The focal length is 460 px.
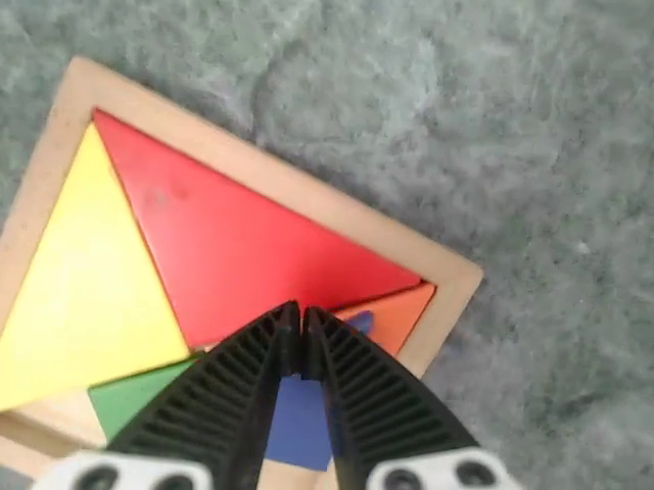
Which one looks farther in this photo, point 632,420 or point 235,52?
point 632,420

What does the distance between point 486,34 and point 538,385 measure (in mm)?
107

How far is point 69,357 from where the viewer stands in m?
0.134

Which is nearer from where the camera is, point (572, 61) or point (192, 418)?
point (192, 418)

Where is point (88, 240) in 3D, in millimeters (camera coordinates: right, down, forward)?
(-63, 0, 125)

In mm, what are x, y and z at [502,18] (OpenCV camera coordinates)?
(48, -59, 124)

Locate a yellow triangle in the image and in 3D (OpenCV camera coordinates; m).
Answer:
(83,296), at (-0.066, 0.016, 0.129)

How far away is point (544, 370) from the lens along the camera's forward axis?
0.483ft

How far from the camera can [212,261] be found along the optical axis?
0.127 metres

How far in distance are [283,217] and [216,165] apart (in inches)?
0.88

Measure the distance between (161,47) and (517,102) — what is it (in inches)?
3.83

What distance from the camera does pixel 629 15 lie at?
124 mm

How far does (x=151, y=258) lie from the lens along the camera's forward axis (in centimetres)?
12.8

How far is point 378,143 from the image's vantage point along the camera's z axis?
130 mm

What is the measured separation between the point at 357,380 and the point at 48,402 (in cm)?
10.8

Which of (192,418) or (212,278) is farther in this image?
(212,278)

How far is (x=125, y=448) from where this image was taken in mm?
78

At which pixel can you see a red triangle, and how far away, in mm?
[246,246], 127 mm

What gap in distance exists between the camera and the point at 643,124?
0.130 meters
